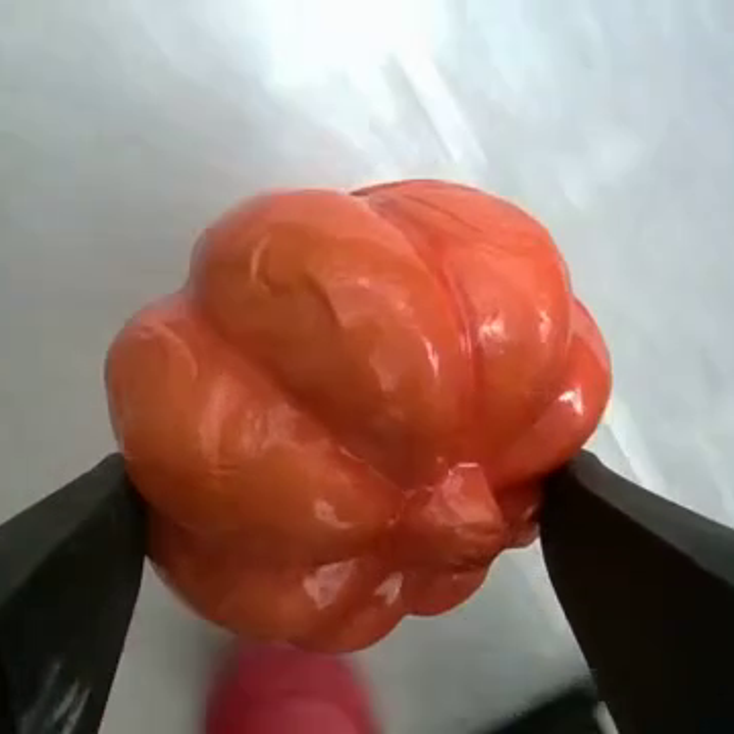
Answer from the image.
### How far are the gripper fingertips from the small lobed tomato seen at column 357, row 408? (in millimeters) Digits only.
30

